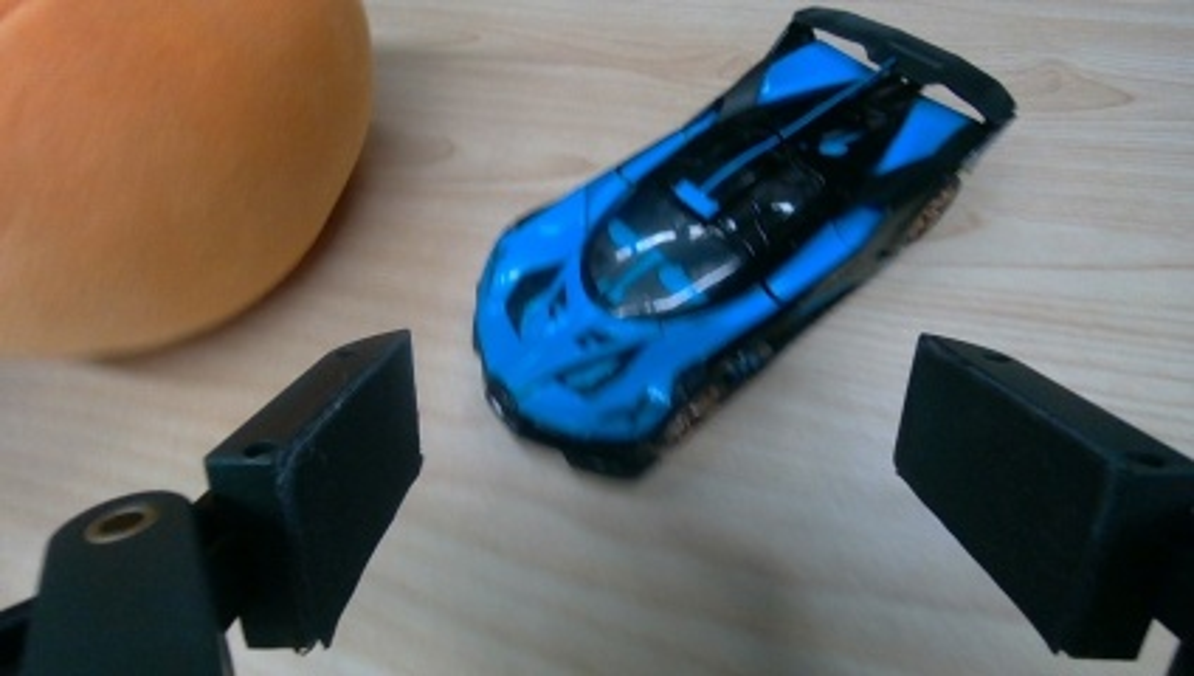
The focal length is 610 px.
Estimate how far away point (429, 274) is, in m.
0.18
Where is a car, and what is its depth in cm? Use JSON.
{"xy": [660, 277], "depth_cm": 14.0}
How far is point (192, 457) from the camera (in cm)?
15.9
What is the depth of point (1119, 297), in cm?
15.8
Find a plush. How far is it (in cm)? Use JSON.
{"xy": [184, 105], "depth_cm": 12.3}
